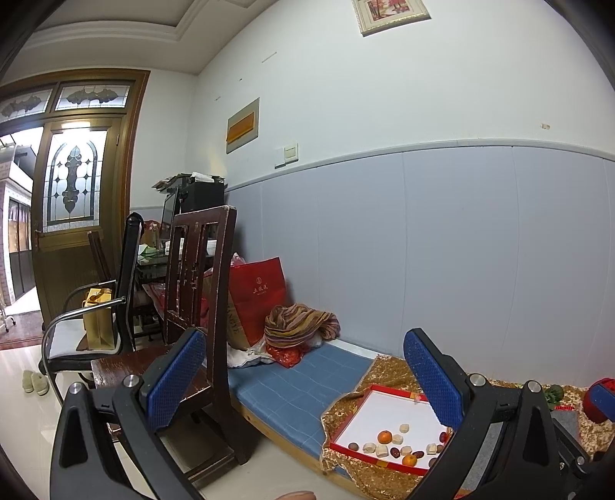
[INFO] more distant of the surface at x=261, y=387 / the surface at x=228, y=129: the surface at x=228, y=129
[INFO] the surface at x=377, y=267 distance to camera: 82.6 cm
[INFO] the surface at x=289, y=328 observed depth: 82.2 cm
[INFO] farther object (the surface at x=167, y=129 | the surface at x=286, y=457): the surface at x=167, y=129
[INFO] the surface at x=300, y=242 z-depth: 107.5 cm
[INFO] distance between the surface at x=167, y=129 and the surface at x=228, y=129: 104.9 cm
